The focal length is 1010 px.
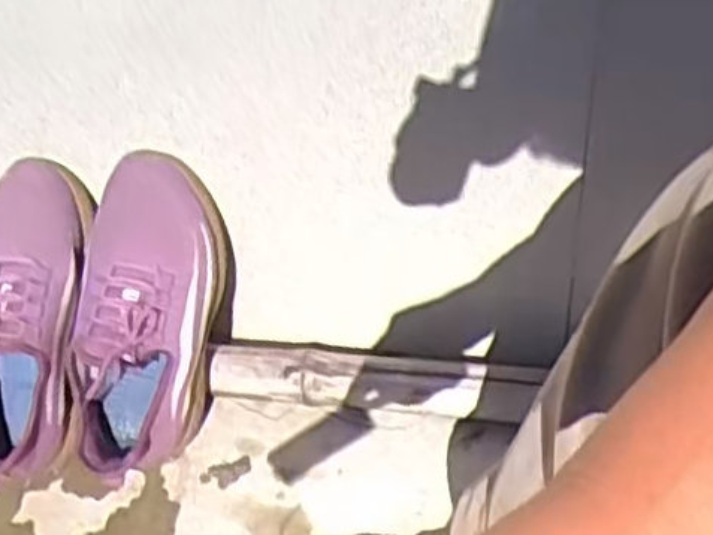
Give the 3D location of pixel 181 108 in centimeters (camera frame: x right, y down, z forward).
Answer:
(-11.8, -10.8, 68.4)

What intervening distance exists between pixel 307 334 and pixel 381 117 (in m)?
0.249

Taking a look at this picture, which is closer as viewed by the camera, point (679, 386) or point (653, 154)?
point (679, 386)

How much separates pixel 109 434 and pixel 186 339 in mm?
103

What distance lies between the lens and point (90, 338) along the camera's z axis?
699mm

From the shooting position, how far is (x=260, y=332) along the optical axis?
2.787ft

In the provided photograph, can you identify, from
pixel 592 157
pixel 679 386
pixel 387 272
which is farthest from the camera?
pixel 387 272

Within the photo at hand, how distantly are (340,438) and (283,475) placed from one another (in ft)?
0.185

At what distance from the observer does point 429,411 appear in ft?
2.572

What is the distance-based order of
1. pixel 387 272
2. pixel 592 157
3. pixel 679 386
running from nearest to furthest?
pixel 679 386
pixel 592 157
pixel 387 272

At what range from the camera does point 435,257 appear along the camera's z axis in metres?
0.754

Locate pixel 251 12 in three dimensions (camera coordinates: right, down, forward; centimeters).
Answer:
(-6.4, -15.5, 61.6)

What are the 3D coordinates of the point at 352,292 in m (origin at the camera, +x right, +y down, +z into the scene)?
(-0.004, 0.019, 0.798)

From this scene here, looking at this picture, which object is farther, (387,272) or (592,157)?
(387,272)

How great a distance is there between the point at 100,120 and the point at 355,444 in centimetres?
31.3

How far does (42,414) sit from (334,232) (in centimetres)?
25.2

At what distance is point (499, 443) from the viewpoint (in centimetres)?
77.3

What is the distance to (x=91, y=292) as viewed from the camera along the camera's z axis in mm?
709

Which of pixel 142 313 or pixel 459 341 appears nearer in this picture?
pixel 142 313

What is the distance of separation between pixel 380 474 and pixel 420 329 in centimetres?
12.1

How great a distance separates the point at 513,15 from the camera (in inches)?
24.03

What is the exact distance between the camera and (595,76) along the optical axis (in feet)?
2.093

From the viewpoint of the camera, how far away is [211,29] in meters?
0.634
